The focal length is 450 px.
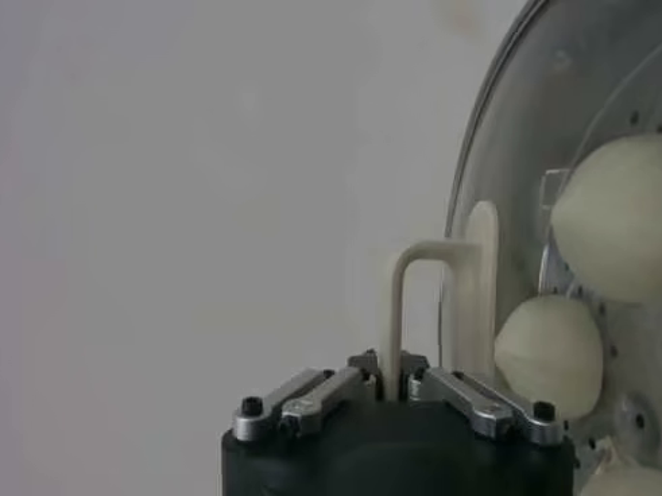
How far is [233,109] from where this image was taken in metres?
0.536

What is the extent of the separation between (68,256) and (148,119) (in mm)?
181

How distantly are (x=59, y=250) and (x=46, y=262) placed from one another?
0.020 metres

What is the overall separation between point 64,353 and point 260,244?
0.252 m

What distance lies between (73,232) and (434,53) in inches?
18.64

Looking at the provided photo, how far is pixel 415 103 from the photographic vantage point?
1.748ft

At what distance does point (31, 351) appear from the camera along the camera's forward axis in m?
0.522

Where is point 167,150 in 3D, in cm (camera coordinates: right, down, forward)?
(-18.8, -11.3, 53.4)

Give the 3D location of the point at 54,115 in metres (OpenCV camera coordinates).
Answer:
(-0.312, -0.150, 0.530)

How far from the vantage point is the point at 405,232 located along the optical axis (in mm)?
523

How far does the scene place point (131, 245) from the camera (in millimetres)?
530

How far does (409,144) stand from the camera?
530 millimetres

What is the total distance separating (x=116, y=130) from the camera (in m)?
0.532

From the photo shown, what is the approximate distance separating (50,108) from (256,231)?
0.269m

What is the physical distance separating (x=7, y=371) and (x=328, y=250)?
0.382 meters

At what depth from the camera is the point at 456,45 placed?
0.538 metres

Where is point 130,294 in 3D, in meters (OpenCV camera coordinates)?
(-0.229, 0.053, 0.527)

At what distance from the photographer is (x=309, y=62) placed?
537mm
